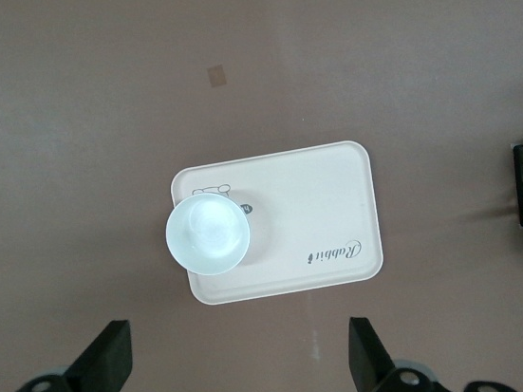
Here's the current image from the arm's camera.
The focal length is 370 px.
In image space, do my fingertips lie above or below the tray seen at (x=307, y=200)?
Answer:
The fingertips appear below the tray seen at (x=307, y=200) in the camera image.
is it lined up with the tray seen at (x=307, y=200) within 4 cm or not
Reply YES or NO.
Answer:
NO
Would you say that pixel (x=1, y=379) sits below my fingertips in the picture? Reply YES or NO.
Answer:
YES.
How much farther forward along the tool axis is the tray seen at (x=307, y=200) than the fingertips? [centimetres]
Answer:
Looks like 40.9 cm.
